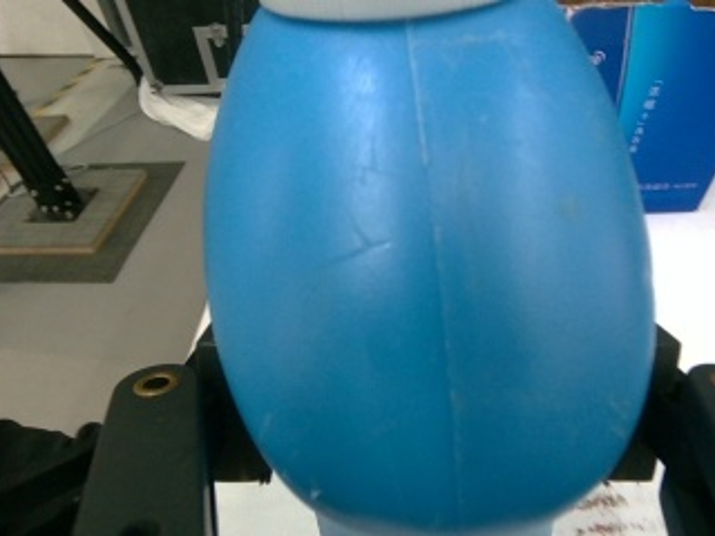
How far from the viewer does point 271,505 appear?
0.251 metres

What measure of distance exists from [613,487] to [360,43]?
0.265m

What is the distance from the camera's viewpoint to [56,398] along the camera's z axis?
3.617 ft

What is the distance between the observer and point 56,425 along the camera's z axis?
105.2 centimetres

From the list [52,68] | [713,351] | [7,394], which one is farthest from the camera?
[52,68]

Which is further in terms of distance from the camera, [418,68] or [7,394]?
[7,394]

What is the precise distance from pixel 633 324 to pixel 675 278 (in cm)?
33.6

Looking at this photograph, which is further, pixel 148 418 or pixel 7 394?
pixel 7 394

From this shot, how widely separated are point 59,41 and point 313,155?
3277 mm

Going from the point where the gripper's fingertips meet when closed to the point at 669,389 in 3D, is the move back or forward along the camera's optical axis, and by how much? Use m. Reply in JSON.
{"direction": "back", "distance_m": 0.035}

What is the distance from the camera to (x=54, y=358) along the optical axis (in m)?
1.183

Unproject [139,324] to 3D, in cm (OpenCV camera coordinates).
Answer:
(-54.6, 14.3, 123.5)

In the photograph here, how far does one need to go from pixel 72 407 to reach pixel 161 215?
0.673 meters

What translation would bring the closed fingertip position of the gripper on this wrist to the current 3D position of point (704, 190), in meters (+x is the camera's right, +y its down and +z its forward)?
(0.260, -0.067, 0.257)

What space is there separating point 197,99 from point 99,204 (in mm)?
646

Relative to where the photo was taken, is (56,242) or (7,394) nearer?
(7,394)

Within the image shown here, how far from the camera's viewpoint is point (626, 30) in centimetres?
28.8

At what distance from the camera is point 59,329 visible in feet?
4.109

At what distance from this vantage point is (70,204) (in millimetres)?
1565

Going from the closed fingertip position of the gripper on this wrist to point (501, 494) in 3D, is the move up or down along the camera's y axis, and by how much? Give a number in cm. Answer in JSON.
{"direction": "down", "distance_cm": 2.2}

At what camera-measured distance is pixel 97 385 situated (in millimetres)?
1118

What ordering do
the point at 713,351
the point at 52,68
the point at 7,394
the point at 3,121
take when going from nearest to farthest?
the point at 713,351 < the point at 7,394 < the point at 3,121 < the point at 52,68

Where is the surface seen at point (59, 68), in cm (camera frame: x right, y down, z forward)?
(-157.0, -105.6, 259.0)

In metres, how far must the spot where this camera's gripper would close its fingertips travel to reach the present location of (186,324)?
1.200

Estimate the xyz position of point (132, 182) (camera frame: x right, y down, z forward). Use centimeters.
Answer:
(-76.1, -29.3, 166.9)

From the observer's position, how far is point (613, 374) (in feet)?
0.194
